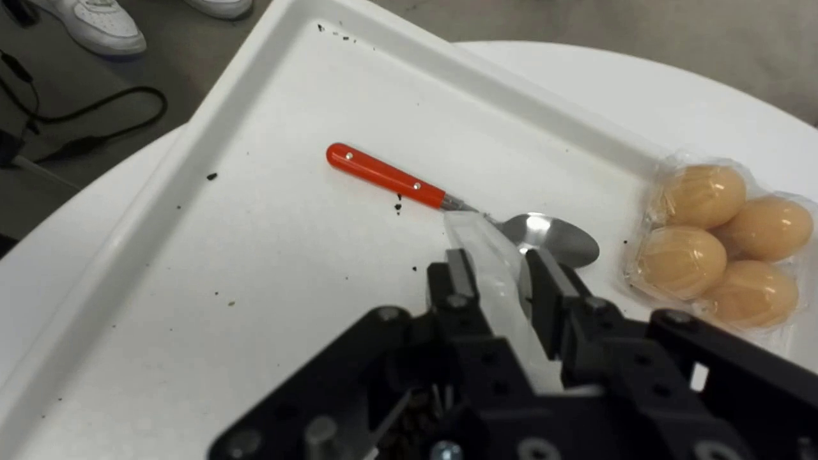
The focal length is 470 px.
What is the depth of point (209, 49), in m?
1.08
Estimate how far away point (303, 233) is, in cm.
30.8
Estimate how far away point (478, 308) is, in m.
0.13
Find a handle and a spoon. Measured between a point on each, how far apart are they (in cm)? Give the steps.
Handle: pixel (347, 158), depth ≈ 31.1 cm
Spoon: pixel (535, 230), depth ≈ 31.8 cm
Difference in the image plane ≈ 13.5 cm
Depth difference = 31.8 - 31.1 = 0.7 cm
Distance = √(difference in the image plane² + depth difference²) = √(13.5² + 0.7²) = 13.5 cm
